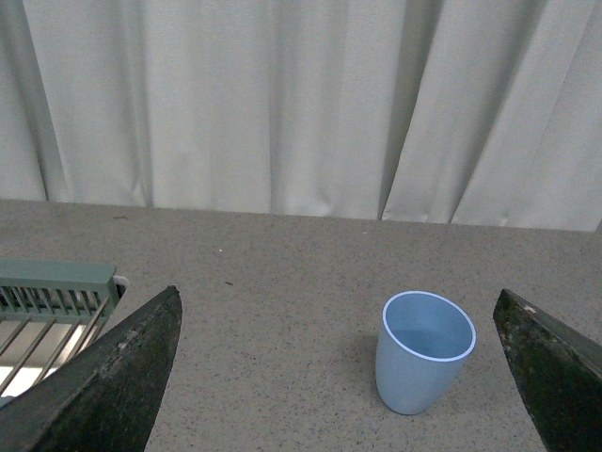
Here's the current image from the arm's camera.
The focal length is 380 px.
What depth would a depth sensor at the camera report for the green slatted rack @ (48, 301), in millimeters? Just the number. 479
I'd like the distance from the camera to point (512, 96). Answer in millimeters. Just the number. 533
Which is nearer to us in this shot, point (201, 61) or point (281, 173)? point (201, 61)
